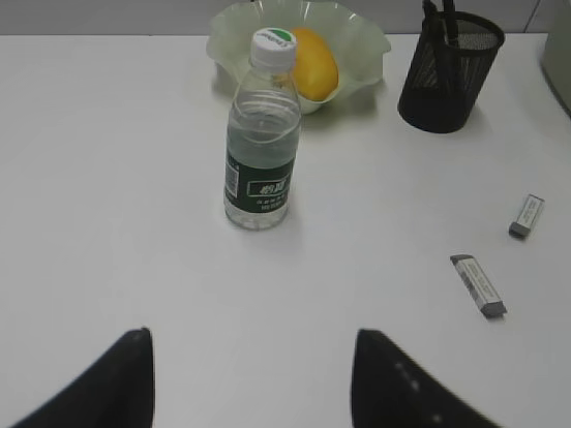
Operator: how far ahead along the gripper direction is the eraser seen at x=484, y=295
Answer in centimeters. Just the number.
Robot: 27.0
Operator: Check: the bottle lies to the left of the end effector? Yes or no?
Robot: No
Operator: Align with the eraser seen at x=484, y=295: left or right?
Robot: right
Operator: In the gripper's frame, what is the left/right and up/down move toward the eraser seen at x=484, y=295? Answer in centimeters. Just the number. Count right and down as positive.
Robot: 19.3, 12.3
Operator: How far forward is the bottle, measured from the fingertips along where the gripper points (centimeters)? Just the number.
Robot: 28.3
